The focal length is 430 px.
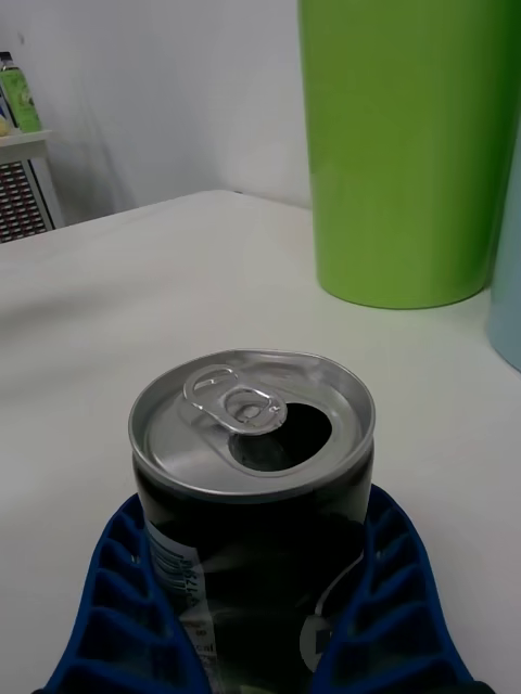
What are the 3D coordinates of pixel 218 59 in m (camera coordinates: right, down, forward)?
(-0.056, -0.436, 0.631)

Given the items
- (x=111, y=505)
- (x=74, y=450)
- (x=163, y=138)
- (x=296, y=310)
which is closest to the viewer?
(x=111, y=505)

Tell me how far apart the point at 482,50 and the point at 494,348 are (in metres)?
0.173

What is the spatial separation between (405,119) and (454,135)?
0.104 ft

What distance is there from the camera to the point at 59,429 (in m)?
0.257

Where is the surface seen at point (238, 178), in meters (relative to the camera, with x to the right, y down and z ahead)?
(-0.030, -0.292, 0.721)

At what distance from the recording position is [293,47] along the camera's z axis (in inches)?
19.93

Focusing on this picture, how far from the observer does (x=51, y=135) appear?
4.028 feet

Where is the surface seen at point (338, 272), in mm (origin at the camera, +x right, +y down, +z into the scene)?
(66, -63, 345)

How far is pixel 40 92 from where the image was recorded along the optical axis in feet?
5.116

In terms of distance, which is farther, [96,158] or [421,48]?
[96,158]

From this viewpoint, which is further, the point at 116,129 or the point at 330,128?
the point at 116,129

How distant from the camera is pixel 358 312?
1.101 ft

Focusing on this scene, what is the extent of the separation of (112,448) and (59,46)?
4.616ft

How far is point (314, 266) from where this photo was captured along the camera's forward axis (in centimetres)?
42.8

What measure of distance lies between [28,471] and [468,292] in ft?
1.067

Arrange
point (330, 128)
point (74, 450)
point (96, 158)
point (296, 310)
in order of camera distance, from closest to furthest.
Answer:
point (74, 450) < point (330, 128) < point (296, 310) < point (96, 158)

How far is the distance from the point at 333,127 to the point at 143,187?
901 millimetres

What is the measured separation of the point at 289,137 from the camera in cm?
58.0

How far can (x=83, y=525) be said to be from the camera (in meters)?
0.196

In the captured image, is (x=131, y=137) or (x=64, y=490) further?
(x=131, y=137)

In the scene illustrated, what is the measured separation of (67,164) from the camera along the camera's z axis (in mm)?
1647

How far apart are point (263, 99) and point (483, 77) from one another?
41.2 cm
